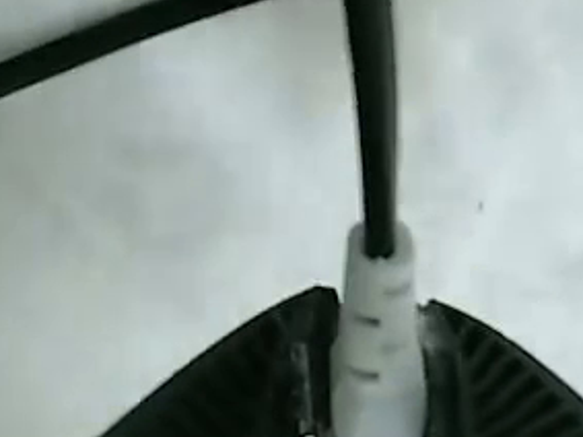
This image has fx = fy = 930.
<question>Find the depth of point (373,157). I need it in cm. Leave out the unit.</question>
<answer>10.3</answer>
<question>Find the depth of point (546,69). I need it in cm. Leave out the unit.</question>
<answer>14.4</answer>
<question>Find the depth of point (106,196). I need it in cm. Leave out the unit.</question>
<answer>17.0</answer>
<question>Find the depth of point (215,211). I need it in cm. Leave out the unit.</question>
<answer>16.8</answer>
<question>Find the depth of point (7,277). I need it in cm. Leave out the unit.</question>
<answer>18.3</answer>
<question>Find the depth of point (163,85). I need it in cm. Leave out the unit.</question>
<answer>15.6</answer>
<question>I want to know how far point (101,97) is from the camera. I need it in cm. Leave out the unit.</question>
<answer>16.0</answer>
